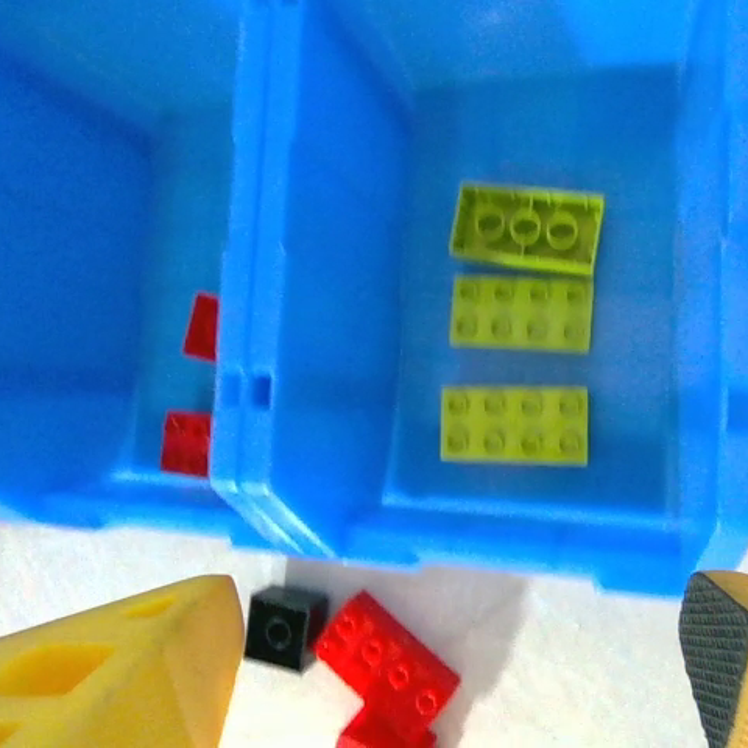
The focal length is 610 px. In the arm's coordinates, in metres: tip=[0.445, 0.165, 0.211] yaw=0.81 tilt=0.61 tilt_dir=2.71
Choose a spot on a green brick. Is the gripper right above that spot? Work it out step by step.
Green brick: pixel (510, 312)
Where the gripper would land: (553, 500)
Gap right in the picture ≈ -0.016 m
Gap up in the picture ≈ 0.085 m
Picture right, in the arm's axes = (cos(yaw), sin(yaw)) = (cos(0.81), sin(0.81)) = (0.689, 0.724)
Picture up, in the arm's axes = (-sin(yaw), cos(yaw)) = (-0.724, 0.689)
Move = gap right × picture right + gap up × picture up = -0.016 × (0.689, 0.724) + 0.085 × (-0.724, 0.689) = (-0.073, 0.047) m
New position = tip + move = (0.445, 0.165) + (-0.073, 0.047) = (0.372, 0.212) m
Length of the move = √((-0.073)² + 0.047²) = 0.087 m
Lined up (within 0.02 m)? 0.087 ≥ 0.02, so no
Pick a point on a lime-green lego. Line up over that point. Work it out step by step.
Lime-green lego: pixel (493, 424)
Where the gripper would land: (553, 500)
Gap right in the picture ≈ -0.024 m
Gap up in the picture ≈ 0.034 m
Picture right, in the arm's axes = (cos(yaw), sin(yaw)) = (cos(0.81), sin(0.81)) = (0.689, 0.724)
Picture up, in the arm's axes = (-sin(yaw), cos(yaw)) = (-0.724, 0.689)
Move = gap right × picture right + gap up × picture up = -0.024 × (0.689, 0.724) + 0.034 × (-0.724, 0.689) = (-0.041, 0.006) m
New position = tip + move = (0.445, 0.165) + (-0.041, 0.006) = (0.404, 0.171) m
Length of the move = √((-0.041)² + 0.006²) = 0.041 m
Lined up before moving (within 0.02 m)? 0.041 ≥ 0.02, so no
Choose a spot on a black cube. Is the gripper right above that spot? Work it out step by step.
Black cube: pixel (289, 616)
Where the gripper would land: (553, 500)
Gap right in the picture ≈ -0.123 m
Gap up in the picture ≈ -0.055 m
Picture right, in the arm's axes = (cos(yaw), sin(yaw)) = (cos(0.81), sin(0.81)) = (0.689, 0.724)
Picture up, in the arm's axes = (-sin(yaw), cos(yaw)) = (-0.724, 0.689)
Move = gap right × picture right + gap up × picture up = -0.123 × (0.689, 0.724) + (-0.055) × (-0.724, 0.689) = (-0.045, -0.127) m
New position = tip + move = (0.445, 0.165) + (-0.045, -0.127) = (0.400, 0.038) m
Length of the move = √((-0.045)² + (-0.127)²) = 0.135 m
Lined up (within 0.02 m)? 0.135 ≥ 0.02, so no
